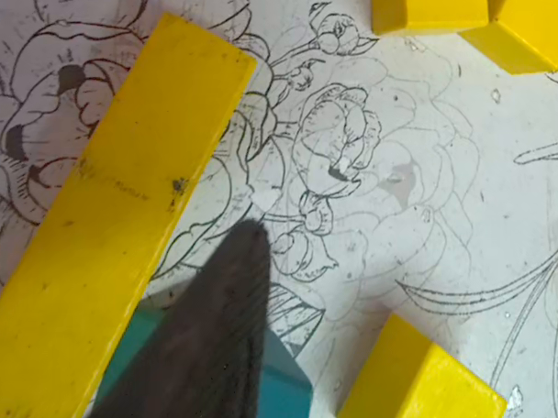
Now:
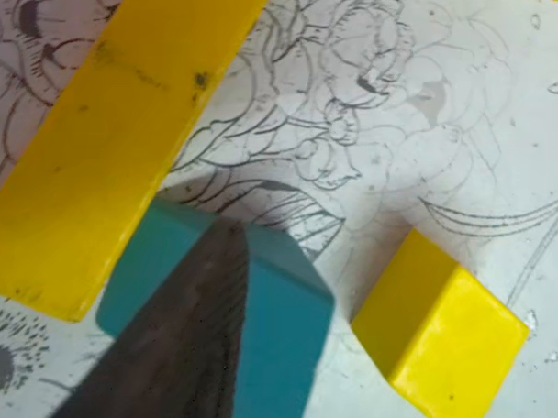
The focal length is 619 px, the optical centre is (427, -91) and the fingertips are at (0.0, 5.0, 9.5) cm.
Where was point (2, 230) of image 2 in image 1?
out of view
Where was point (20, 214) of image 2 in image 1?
[10, 334]
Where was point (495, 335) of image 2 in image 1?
[474, 410]
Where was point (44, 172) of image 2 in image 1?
[32, 291]
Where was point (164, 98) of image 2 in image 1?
[144, 207]
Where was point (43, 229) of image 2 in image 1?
[32, 347]
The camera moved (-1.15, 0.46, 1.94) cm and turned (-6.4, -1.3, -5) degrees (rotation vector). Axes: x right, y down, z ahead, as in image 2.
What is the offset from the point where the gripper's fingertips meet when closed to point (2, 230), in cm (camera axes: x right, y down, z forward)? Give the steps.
Match in image 1: out of view, so can't triangulate
Depth ≈ 13.3 cm
Right of the camera ≈ -9.1 cm
Down from the camera ≈ 6.5 cm
Offset = (right, down, depth) − fingertips = (-9.1, 6.5, 13.3) − (0.0, 5.0, 9.5) = (-9.1, 1.5, 3.8) cm
Between the fingers? no
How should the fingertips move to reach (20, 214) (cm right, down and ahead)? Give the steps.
Match in image 1: (10, 334)
Lens distortion: small, but non-square pixels can throw off triangulation
Depth ≈ 13.5 cm
Right of the camera ≈ -8.9 cm
Down from the camera ≈ 6.3 cm
Offset = (right, down, depth) − fingertips = (-8.9, 6.3, 13.5) − (0.0, 5.0, 9.5) = (-8.9, 1.3, 4.0) cm
Between the fingers? no
